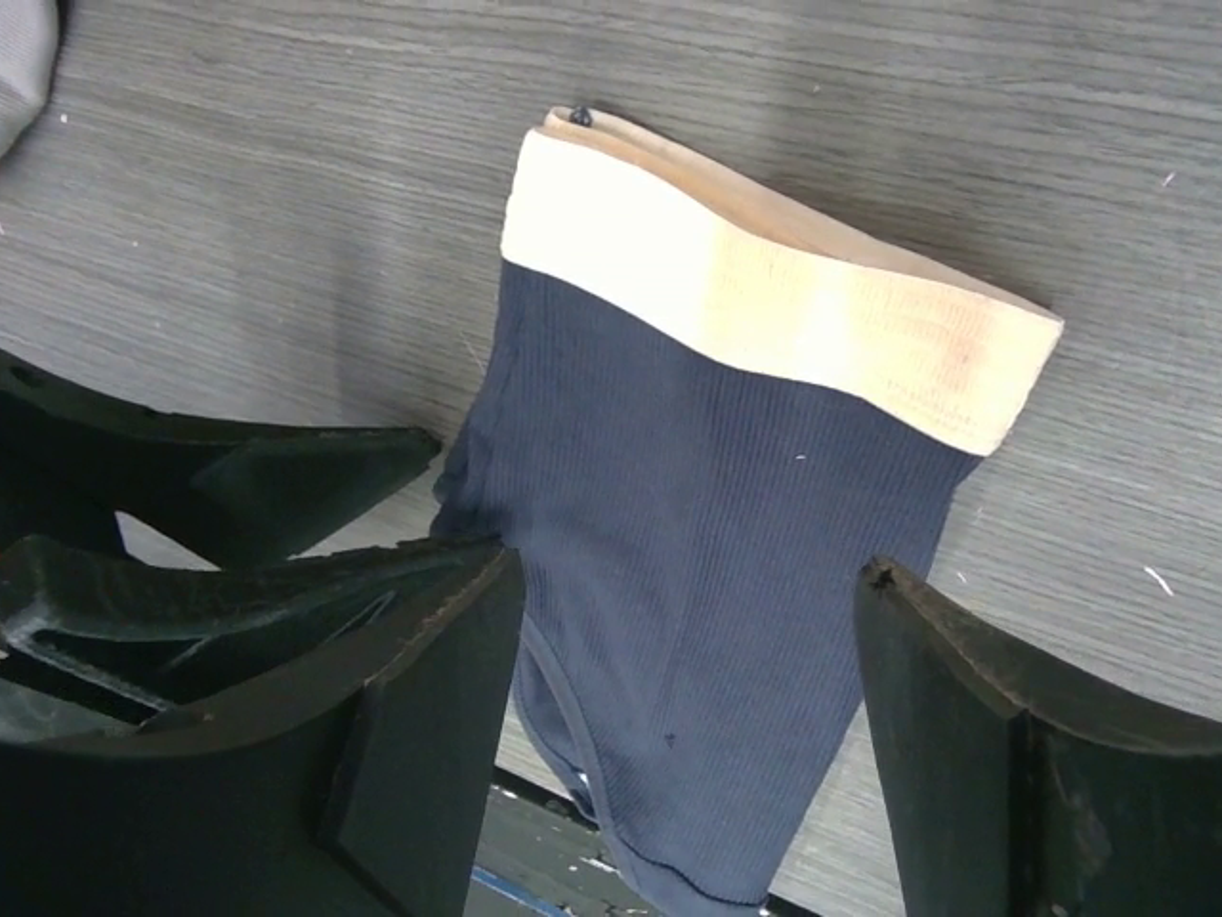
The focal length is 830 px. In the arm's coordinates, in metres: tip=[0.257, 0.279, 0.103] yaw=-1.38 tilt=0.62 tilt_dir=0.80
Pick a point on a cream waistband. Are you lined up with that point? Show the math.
Cream waistband: at (806, 304)
Going straight down, the gripper lands at: (801, 432)
Offset right in the picture ≈ 0.003 m
Offset up in the picture ≈ 0.036 m
Picture right, in the arm's axes = (cos(yaw), sin(yaw)) = (cos(-1.38), sin(-1.38)) = (0.190, -0.982)
Picture up, in the arm's axes = (-sin(yaw), cos(yaw)) = (0.982, 0.190)
Move = offset right × picture right + offset up × picture up = 0.003 × (0.190, -0.982) + 0.036 × (0.982, 0.190) = (0.036, 0.004) m
Target = tip + move = (0.257, 0.279) + (0.036, 0.004) = (0.293, 0.283) m
Length of the move = √(0.036² + 0.004²) = 0.036 m
Lined up (within 0.02 m)? 0.036 ≥ 0.02, so no
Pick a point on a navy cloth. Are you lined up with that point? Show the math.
Navy cloth: at (694, 486)
Going straight down, the gripper lands at: (801, 432)
Offset right in the picture ≈ -0.031 m
Offset up in the picture ≈ -0.020 m
Picture right, in the arm's axes = (cos(yaw), sin(yaw)) = (cos(-1.38), sin(-1.38)) = (0.190, -0.982)
Picture up, in the arm's axes = (-sin(yaw), cos(yaw)) = (0.982, 0.190)
Move = offset right × picture right + offset up × picture up = -0.031 × (0.190, -0.982) + (-0.020) × (0.982, 0.190) = (-0.026, 0.027) m
Target = tip + move = (0.257, 0.279) + (-0.026, 0.027) = (0.231, 0.306) m
Length of the move = √((-0.026)² + 0.027²) = 0.037 m
Lined up (within 0.02 m)? 0.037 ≥ 0.02, so no
